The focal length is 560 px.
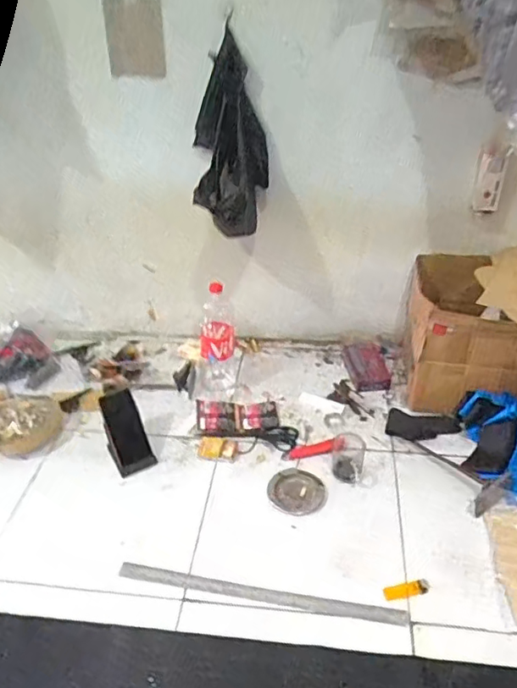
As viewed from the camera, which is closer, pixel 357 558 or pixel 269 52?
pixel 357 558

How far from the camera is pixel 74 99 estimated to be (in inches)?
48.88

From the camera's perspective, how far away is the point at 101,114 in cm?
126.2

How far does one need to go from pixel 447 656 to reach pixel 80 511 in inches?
28.88

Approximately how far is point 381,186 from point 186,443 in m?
0.811

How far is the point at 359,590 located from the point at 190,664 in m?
0.319

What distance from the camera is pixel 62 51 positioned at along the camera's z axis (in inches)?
46.46

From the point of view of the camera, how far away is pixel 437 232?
150.8cm

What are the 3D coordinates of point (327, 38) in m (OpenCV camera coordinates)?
(0.146, -0.645, 1.178)

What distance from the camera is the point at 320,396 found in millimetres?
1434

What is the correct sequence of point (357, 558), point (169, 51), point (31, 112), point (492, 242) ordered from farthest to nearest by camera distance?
point (492, 242) → point (31, 112) → point (169, 51) → point (357, 558)

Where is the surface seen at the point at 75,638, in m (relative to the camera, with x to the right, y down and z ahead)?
(-0.315, 0.508, 0.971)

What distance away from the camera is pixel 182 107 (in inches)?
49.46

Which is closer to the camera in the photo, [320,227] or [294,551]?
[294,551]

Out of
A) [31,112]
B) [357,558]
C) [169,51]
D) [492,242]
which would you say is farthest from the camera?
[492,242]

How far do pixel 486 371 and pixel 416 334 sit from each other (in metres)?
0.179

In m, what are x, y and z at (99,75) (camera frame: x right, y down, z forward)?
(-0.344, -0.582, 1.209)

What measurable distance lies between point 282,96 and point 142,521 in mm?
1026

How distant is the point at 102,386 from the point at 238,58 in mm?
868

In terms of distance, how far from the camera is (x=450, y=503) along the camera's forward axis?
46.27 inches

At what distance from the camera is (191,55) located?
3.875ft

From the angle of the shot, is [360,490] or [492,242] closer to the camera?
[360,490]

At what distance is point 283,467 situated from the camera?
1252 mm
